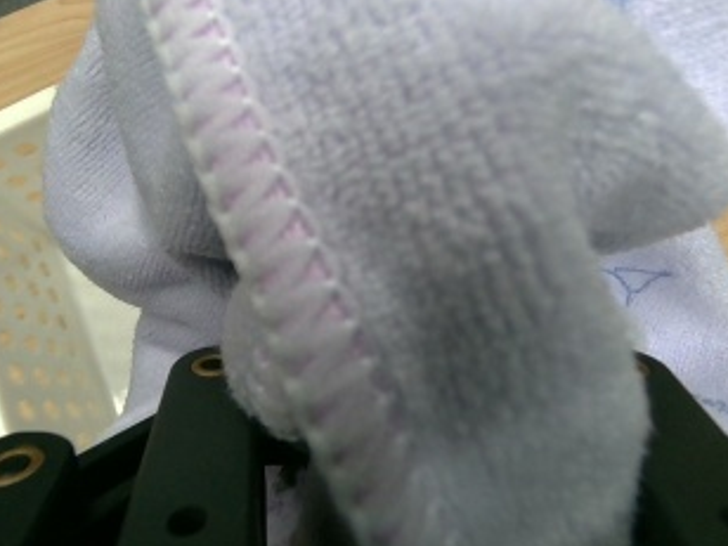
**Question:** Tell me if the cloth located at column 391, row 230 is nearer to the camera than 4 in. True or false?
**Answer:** true

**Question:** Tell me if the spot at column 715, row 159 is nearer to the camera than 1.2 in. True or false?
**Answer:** false

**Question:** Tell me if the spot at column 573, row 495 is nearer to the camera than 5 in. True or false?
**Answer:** true

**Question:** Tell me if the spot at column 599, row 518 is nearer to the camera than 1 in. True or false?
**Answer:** false

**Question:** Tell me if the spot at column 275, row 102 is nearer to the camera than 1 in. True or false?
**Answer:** false

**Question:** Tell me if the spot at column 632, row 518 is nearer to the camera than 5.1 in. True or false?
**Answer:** true

